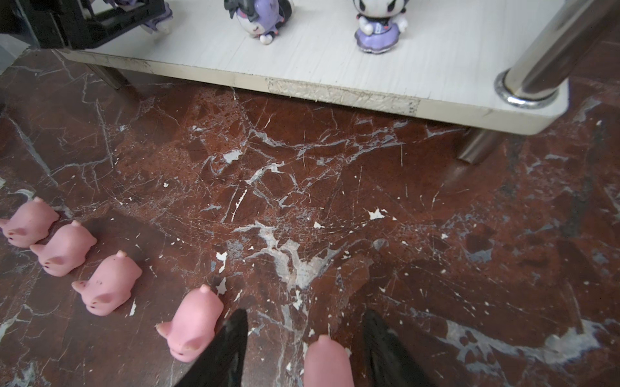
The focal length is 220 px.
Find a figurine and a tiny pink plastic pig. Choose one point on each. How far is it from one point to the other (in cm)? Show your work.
Figurine: pixel (382, 19), depth ≈ 14.3 cm
Tiny pink plastic pig: pixel (188, 332), depth ≈ 15.3 cm
Difference in the image plane ≈ 23.7 cm
Depth difference = 15.3 - 14.3 = 1.0 cm
Straight-line distance = sqrt(difference in the image plane^2 + depth difference^2) = sqrt(23.7^2 + 1.0^2) = 23.7 cm
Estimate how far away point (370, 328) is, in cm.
8.4
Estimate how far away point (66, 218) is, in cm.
24.6
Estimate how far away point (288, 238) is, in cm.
19.1
